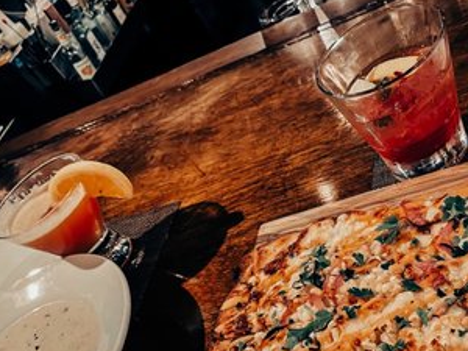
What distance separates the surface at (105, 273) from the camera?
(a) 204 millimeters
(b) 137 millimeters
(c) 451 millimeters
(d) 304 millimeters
(c)

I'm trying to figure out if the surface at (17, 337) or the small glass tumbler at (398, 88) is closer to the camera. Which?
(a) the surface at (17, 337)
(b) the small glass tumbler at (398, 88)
(b)

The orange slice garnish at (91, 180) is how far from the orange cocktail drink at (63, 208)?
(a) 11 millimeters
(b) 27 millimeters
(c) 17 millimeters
(b)

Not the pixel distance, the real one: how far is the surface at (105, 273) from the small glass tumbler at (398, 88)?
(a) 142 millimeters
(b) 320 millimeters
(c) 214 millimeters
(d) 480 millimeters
(c)

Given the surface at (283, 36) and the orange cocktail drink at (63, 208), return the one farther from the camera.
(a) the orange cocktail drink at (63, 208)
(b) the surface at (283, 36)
(b)

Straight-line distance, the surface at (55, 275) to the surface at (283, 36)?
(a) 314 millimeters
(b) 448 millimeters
(a)

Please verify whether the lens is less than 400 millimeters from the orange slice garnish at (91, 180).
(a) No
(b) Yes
(a)

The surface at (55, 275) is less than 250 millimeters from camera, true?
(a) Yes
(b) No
(b)

